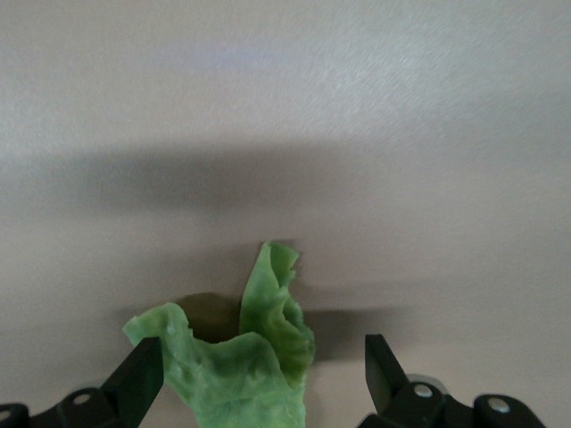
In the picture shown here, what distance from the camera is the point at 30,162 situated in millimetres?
156

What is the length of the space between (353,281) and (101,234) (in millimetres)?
123

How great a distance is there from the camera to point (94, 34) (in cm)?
14.2

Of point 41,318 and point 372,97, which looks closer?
point 372,97

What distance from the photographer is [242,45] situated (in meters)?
0.14

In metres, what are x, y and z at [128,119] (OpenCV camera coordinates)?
(-0.070, -0.042, 0.150)

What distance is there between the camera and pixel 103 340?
0.581ft

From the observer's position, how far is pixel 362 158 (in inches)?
6.01

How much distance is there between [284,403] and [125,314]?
0.09 m

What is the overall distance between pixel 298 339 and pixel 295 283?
0.03m

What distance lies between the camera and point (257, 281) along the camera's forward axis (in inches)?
6.36

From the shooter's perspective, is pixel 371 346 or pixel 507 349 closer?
pixel 371 346

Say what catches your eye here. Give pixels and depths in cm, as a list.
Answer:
- lettuce [237, 366]: 15.6 cm

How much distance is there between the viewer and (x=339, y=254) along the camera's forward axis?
164 mm

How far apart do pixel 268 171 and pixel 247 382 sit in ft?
0.32

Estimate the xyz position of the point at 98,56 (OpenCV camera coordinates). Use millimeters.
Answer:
(-80, -67, 144)

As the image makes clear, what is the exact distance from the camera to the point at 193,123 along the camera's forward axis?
15.0 cm
